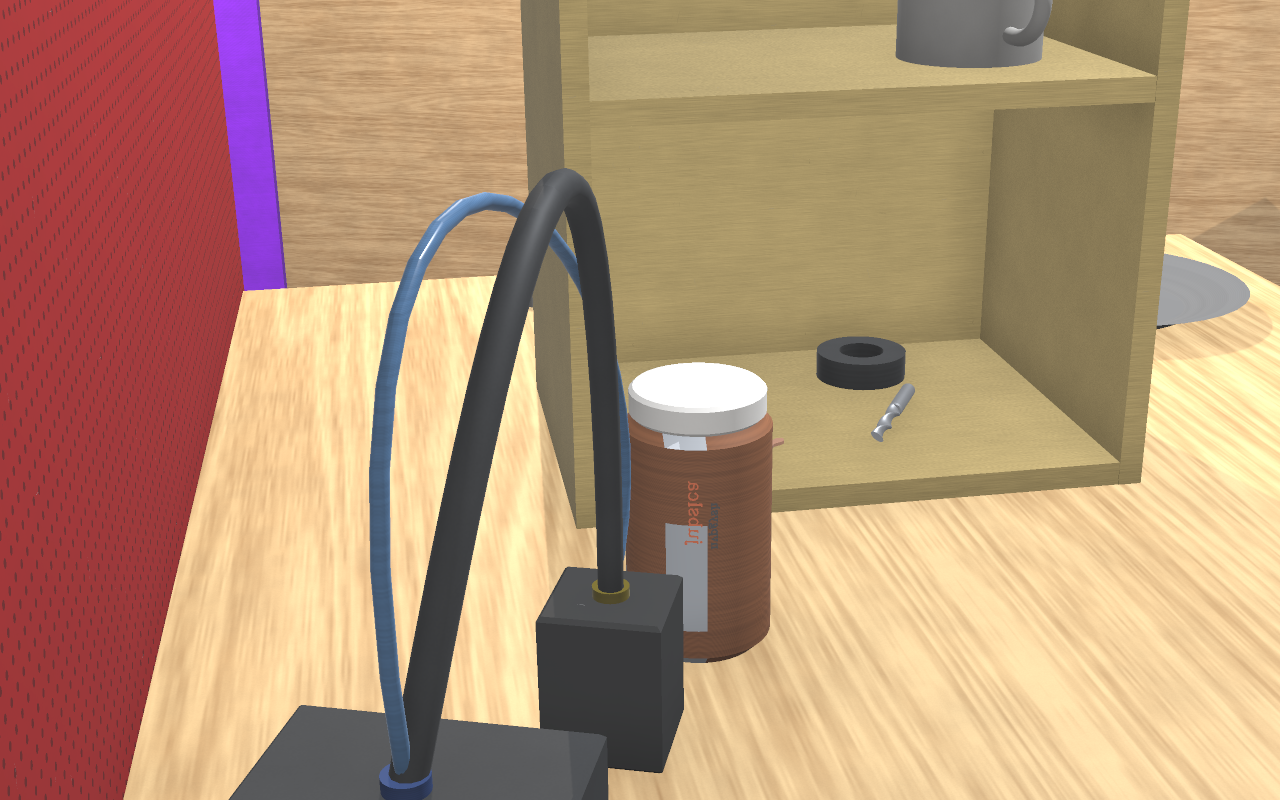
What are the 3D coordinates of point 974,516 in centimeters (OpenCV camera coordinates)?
(20.2, 7.0, 97.2)

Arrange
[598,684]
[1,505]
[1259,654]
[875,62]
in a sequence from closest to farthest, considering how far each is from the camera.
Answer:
1. [1,505]
2. [598,684]
3. [1259,654]
4. [875,62]

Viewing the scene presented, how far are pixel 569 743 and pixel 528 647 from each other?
0.353m

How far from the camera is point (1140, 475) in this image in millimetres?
1013

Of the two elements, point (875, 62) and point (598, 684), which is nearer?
point (598, 684)

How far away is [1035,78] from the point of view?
3.025 ft

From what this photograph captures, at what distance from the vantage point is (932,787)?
2.325ft

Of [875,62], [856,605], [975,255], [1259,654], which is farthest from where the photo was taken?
[975,255]

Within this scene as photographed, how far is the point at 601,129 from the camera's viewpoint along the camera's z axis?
1136mm

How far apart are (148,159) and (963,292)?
0.610 m

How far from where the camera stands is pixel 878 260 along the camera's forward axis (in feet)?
3.948

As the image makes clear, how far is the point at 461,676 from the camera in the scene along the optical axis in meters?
0.805

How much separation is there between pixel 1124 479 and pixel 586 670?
0.452m

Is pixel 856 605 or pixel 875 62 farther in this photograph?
pixel 875 62

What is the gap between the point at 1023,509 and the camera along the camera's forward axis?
3.215ft

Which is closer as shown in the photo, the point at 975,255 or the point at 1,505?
the point at 1,505

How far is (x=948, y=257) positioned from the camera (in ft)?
3.974

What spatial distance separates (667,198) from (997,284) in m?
0.255

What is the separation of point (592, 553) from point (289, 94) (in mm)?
2849

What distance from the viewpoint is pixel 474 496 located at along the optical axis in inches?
17.83

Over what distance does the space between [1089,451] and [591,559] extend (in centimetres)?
33.5

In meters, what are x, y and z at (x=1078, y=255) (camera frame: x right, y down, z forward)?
(0.286, -0.094, 1.047)

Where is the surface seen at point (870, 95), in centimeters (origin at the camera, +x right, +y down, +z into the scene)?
(12.9, -17.1, 90.0)
